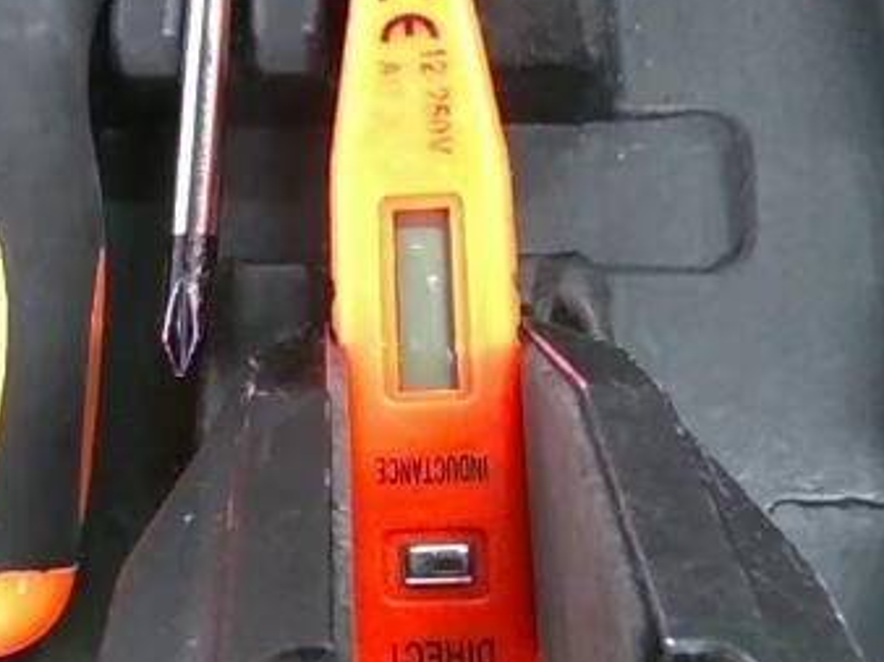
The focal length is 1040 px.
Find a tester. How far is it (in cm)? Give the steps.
Location: (422, 304)
Edge pixels: (332, 259), (512, 252)
Apparent size = √((512 − 332)² + (259 − 252)²) = 180 px
Actual size ≈ 1.6 cm
Distance = focal length × actual size / apparent size = 1040 × 1.6 / 180 = 9.2 cm
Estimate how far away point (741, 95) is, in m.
0.118
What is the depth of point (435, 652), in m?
0.086
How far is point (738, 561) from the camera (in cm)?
6.4
